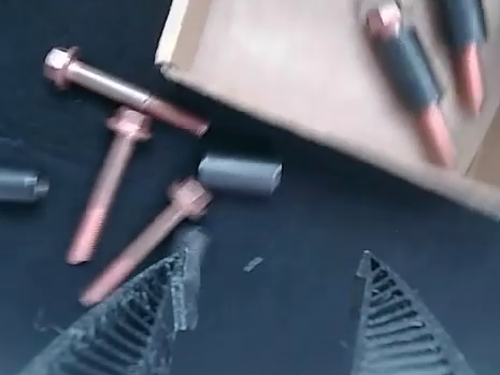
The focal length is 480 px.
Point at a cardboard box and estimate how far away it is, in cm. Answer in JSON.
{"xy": [262, 35], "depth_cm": 22.2}
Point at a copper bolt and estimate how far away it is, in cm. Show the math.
Location: (129, 123)
Opposite edges: (89, 259), (133, 110)
Apparent span = √((133 − 89)² + (259 − 110)²) = 155 px
Real span ≈ 7.7 cm
Distance = focal length × real span / apparent span = 480 × 7.7 / 155 = 23.8 cm
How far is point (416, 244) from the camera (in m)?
0.238
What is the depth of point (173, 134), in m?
0.233
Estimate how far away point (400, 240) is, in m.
0.238
